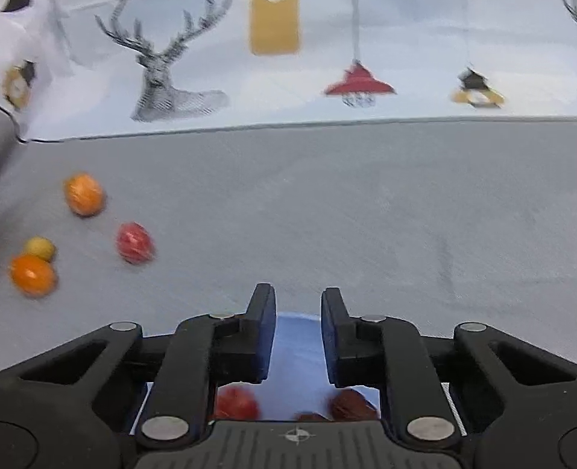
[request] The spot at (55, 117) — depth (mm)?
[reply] 544 millimeters from the camera.
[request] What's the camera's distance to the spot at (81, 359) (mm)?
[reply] 83 millimeters, roughly.
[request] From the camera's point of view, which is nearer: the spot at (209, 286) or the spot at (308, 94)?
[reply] The spot at (209, 286) is closer.
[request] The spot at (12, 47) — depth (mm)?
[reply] The camera is 480 millimeters from the spot at (12, 47).
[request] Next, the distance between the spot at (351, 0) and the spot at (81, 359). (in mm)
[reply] Just about 514 millimeters.
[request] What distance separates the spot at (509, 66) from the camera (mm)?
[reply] Looks like 471 millimeters.
